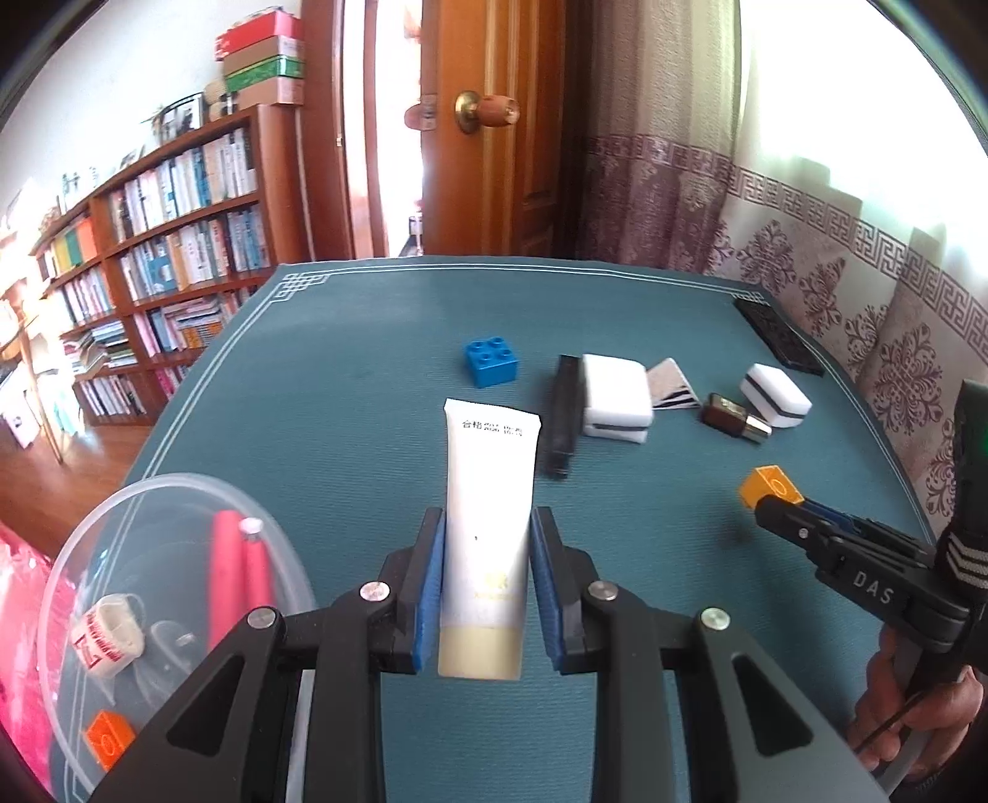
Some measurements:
**Question:** How wide does the hand have to open to take the blue block @ (492,364)?
**Answer:** Around 3.5 cm, I'd say.

**Question:** How wide does the hand have to open to take the white plastic tube @ (492,441)?
**Answer:** Around 2.4 cm, I'd say.

**Question:** Depth comparison between the white sponge @ (783,405) and the white plastic tube @ (492,441): which is farther?
**Answer:** I think the white sponge.

**Question:** Order the blue block @ (492,364) and the bookshelf @ (272,157) by distance to the camera: which is closest?
**Answer:** The closer one is the blue block.

